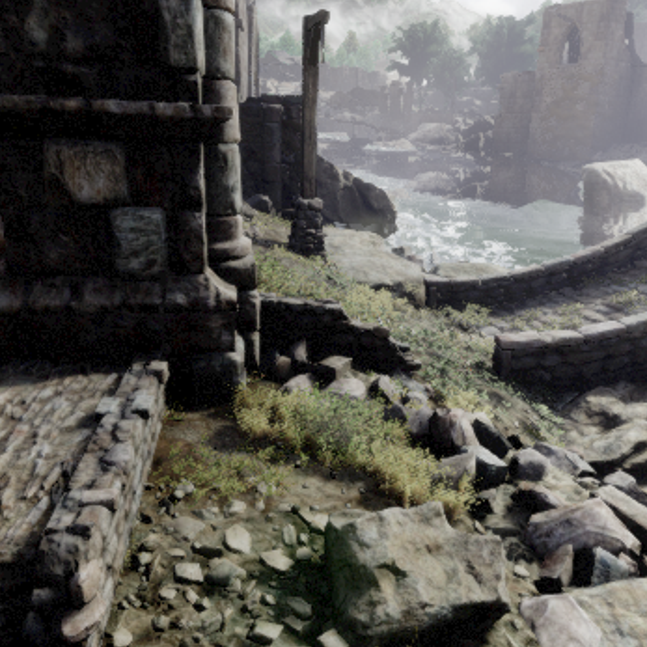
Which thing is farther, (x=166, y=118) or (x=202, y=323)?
(x=202, y=323)

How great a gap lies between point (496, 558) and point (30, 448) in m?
3.28

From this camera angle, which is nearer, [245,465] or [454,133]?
[245,465]

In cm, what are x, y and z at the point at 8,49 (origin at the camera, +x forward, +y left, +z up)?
(510, 260, 228)

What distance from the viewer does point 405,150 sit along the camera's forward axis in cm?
5263

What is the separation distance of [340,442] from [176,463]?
150cm

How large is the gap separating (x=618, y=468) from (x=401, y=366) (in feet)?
9.69

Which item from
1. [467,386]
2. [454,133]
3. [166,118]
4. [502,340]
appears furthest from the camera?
[454,133]

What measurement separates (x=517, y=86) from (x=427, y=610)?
54145 mm

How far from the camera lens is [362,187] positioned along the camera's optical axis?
2098 centimetres

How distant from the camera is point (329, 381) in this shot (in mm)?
6769

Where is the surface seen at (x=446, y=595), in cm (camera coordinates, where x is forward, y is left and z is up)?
(373, -78, -171)

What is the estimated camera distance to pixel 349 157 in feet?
174

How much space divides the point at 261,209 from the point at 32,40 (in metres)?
10.7

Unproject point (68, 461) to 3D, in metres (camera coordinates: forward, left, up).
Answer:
(4.11, 1.69, -0.92)

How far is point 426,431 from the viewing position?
6284 millimetres

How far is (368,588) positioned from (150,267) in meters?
3.58

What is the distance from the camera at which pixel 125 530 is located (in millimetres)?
3976

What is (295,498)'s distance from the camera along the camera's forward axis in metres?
4.84

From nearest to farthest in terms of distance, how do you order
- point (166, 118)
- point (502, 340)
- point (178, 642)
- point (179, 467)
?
1. point (178, 642)
2. point (179, 467)
3. point (166, 118)
4. point (502, 340)

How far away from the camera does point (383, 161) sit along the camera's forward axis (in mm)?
52710

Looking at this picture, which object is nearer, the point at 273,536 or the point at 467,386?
the point at 273,536

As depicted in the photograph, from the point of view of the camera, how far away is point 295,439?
5543mm
